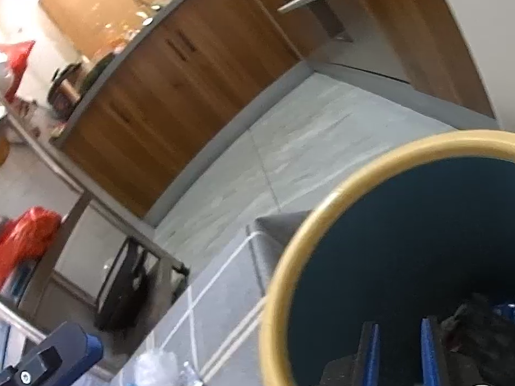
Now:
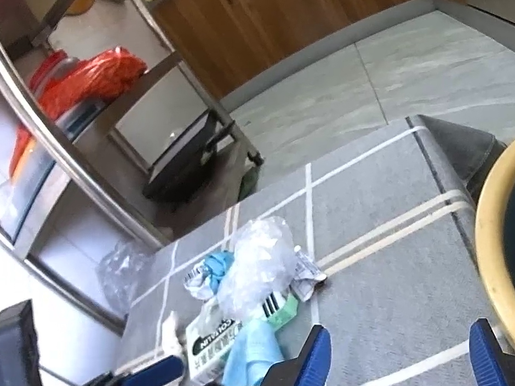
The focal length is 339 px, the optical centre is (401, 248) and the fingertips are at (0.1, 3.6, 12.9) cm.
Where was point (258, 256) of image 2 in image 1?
[150, 381]
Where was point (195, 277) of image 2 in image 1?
out of view
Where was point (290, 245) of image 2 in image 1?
[172, 366]
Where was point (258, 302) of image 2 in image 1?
out of view
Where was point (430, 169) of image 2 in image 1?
[257, 275]
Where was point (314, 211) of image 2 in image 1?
[195, 328]
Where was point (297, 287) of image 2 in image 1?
out of view
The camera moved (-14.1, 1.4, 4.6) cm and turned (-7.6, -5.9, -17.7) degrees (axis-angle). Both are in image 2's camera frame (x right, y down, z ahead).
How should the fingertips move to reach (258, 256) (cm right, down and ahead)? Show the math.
Match in image 1: (150, 381)
Lens distortion: too large to triangulate
Estimated depth ≈ 24.3 cm
Right of the camera ≈ -10.9 cm
Down from the camera ≈ 0.6 cm
From the fingertips = (right, down, depth) - fingertips = (-10.9, 0.6, 24.3) - (0.1, 3.6, 12.9) = (-11.0, -3.0, 11.4) cm
If I closed now, would that point be between the fingertips? no
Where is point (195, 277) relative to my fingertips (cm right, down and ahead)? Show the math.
Match in image 1: out of view, so can't triangulate
Estimated depth ≈ 26.8 cm
Right of the camera ≈ -18.9 cm
Down from the camera ≈ 2.7 cm
From the fingertips = (right, down, depth) - fingertips = (-18.9, 2.7, 26.8) - (0.1, 3.6, 12.9) = (-19.0, -0.9, 13.9) cm
If I closed now, would that point be between the fingertips? no
